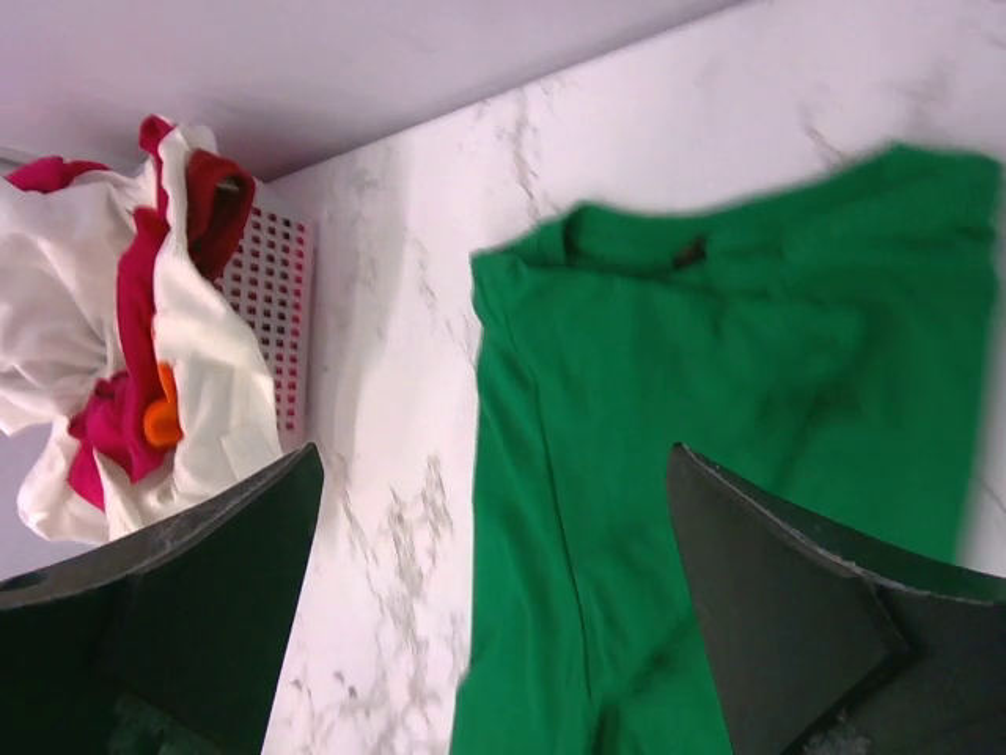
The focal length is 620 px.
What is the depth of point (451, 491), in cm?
37.4
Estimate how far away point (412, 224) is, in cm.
41.8
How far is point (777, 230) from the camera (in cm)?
24.3
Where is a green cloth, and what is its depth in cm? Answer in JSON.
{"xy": [811, 354], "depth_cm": 23.2}
